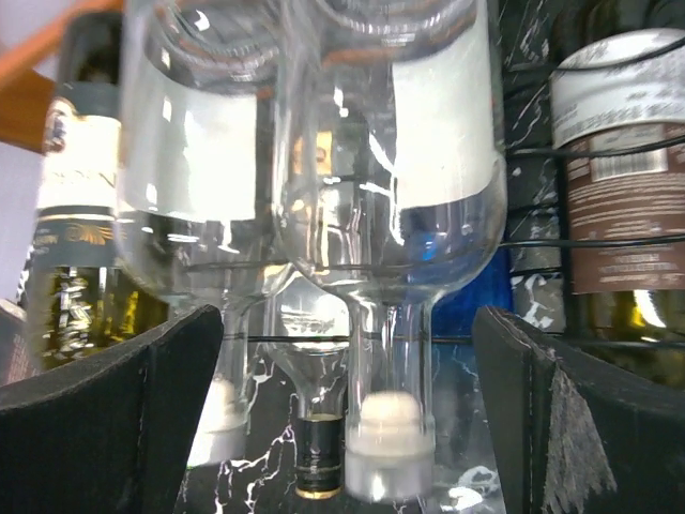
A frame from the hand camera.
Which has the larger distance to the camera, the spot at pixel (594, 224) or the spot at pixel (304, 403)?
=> the spot at pixel (304, 403)
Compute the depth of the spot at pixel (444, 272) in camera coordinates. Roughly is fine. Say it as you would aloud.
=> seventeen centimetres
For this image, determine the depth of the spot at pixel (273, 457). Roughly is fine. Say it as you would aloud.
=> thirty-eight centimetres
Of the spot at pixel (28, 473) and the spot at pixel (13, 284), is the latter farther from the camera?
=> yes
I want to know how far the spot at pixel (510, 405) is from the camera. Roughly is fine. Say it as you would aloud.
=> eleven centimetres
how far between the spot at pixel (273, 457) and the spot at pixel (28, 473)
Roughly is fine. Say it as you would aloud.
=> thirty-four centimetres
